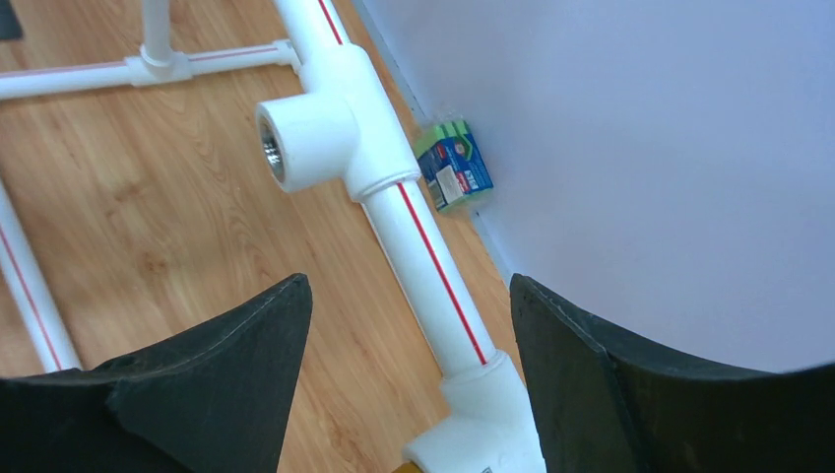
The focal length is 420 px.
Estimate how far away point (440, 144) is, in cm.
61.9
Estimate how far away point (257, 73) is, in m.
0.59
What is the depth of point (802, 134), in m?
0.37
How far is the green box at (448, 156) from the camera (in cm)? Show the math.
Actual size ≈ 12.2 cm
Opposite edges: (435, 124), (466, 200)
Apparent size = sqrt((466 - 435)^2 + (200 - 124)^2) = 82 px
Distance from the camera = focal length * actual size / apparent size = 420 * 12.2 / 82 = 62.5 cm
